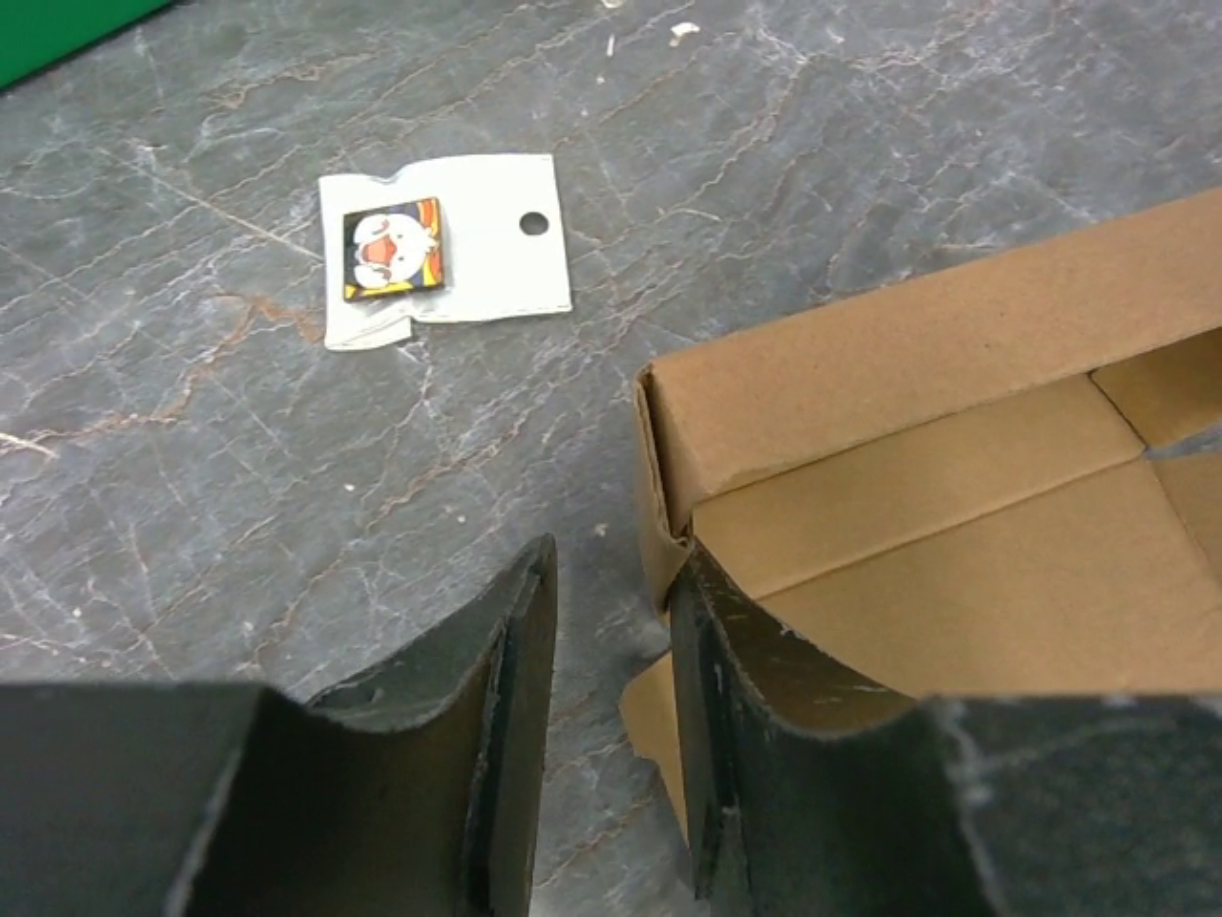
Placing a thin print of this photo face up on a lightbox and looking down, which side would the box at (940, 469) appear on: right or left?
Right.
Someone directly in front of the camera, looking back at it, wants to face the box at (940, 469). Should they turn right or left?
Left.
